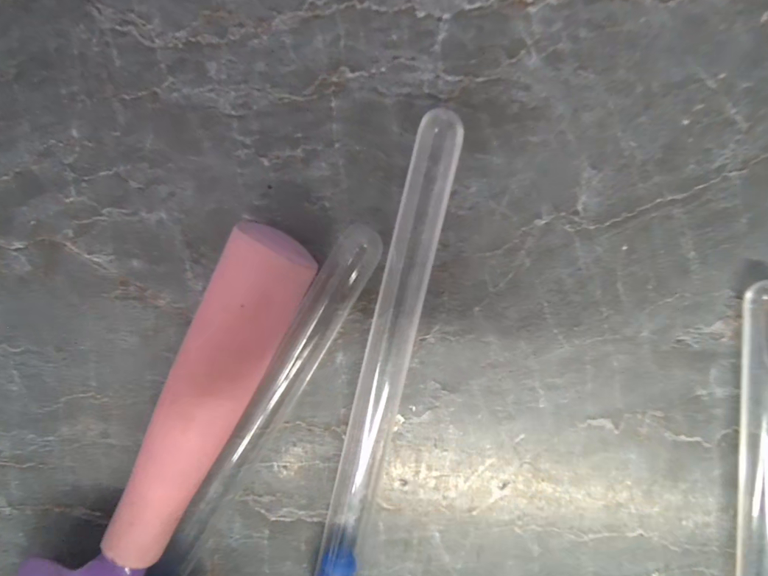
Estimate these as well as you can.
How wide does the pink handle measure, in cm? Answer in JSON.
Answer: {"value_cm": 2.2}
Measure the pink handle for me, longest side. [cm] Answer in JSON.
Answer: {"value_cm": 10.2}
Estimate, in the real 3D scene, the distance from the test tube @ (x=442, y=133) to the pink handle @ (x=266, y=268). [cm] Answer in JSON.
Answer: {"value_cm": 6.3}
